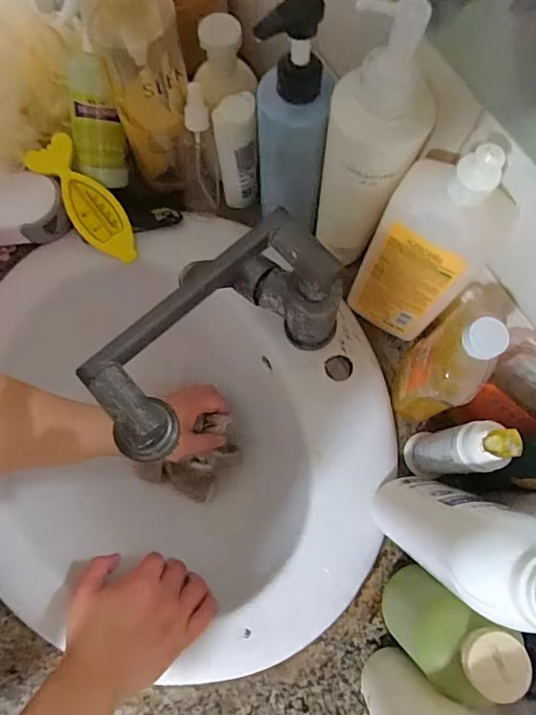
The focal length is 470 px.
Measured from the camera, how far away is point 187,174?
51.0 centimetres

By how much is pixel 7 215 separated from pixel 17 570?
35.8 centimetres

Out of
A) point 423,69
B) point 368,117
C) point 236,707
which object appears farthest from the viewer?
point 236,707

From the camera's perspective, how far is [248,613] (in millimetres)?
434

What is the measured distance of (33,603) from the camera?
438 mm

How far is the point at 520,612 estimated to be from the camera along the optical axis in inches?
9.85

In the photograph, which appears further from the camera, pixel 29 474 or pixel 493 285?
pixel 29 474

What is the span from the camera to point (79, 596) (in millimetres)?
410

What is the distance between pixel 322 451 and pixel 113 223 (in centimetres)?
33.2

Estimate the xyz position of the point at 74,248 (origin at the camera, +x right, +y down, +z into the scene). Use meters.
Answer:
(-0.214, -0.120, 0.515)

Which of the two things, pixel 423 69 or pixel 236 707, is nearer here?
pixel 423 69

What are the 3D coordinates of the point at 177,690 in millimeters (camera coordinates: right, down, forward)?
(-82, 302, 424)

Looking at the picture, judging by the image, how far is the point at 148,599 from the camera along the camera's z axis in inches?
16.09

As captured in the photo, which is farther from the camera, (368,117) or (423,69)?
(368,117)

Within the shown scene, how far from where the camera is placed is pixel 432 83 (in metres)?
0.318

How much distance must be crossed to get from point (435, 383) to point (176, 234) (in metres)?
0.319

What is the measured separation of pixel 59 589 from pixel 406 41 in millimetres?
528

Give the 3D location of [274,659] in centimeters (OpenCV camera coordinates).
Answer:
(0.6, 27.3, 42.2)

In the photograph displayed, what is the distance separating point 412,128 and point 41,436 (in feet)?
1.254

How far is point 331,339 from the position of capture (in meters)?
0.496

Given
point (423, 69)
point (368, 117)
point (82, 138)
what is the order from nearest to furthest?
point (423, 69) → point (368, 117) → point (82, 138)

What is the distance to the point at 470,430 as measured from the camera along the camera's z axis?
0.348 meters

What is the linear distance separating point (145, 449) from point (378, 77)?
301mm
